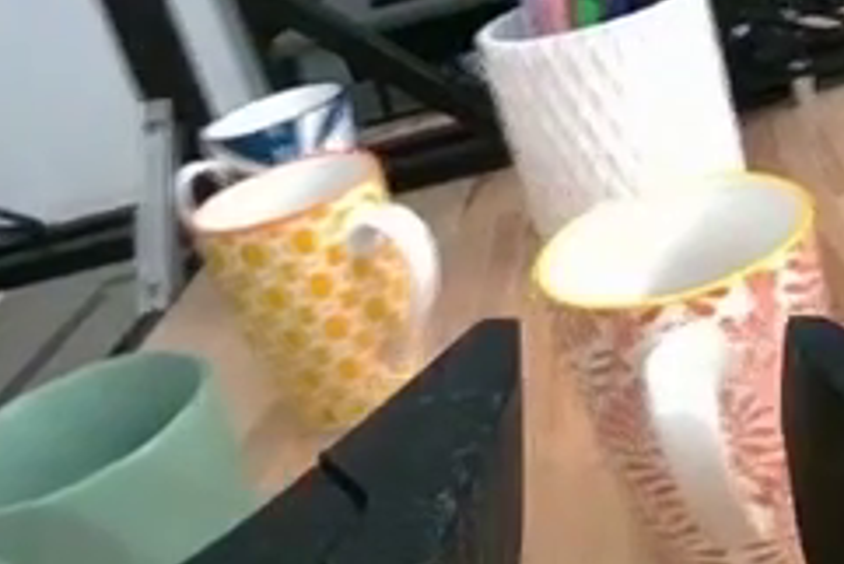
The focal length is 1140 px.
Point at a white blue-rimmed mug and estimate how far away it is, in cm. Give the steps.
Location: (299, 120)
Opposite edges: (175, 176), (351, 105)
Apparent size = sqrt((351 - 175)**2 + (176 - 105)**2) = 190 px
Real size ~ 10.2 cm
Depth = focal length * real size / apparent size = 1140 * 10.2 / 190 = 61.2 cm
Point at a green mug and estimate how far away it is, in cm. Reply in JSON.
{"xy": [89, 488], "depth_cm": 31.7}
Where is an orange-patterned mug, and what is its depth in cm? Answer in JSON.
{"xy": [688, 345], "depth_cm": 30.2}
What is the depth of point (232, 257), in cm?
47.8
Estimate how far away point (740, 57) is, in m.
0.758
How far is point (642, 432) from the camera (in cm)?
31.6
